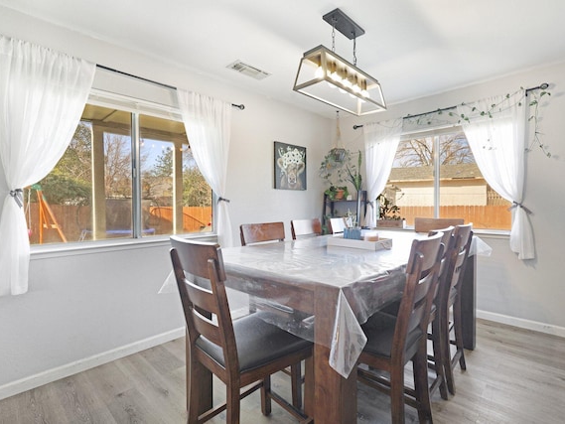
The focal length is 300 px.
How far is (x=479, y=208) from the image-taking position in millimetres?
3243

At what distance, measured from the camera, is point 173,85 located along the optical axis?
8.88ft

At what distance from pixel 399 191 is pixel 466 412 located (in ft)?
8.70

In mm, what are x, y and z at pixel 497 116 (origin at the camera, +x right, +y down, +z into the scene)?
(2144, -948, 2940)

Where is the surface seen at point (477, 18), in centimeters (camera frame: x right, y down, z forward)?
(134, -133, 203)

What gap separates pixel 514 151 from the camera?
2.83m

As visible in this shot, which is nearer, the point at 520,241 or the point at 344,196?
the point at 520,241

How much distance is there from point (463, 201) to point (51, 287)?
390 cm

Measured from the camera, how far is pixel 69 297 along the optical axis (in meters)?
2.16

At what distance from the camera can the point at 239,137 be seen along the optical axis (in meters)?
3.25

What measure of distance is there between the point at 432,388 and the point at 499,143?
250 cm

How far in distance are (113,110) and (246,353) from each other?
86.3 inches

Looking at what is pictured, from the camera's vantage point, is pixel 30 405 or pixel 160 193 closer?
pixel 30 405

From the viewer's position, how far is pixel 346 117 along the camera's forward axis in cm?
428

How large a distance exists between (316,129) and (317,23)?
6.92 ft

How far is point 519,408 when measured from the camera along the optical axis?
1.67 m

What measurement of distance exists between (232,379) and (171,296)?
1769 mm

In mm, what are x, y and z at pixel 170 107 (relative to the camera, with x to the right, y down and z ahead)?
(-994, -928, 2697)

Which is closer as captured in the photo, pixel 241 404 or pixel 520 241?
pixel 241 404

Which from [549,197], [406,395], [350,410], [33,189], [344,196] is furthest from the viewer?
[344,196]

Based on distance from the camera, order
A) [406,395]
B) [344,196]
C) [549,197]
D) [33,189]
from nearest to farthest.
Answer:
[406,395], [33,189], [549,197], [344,196]

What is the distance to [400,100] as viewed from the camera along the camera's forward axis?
12.0ft

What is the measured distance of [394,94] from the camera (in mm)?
3469
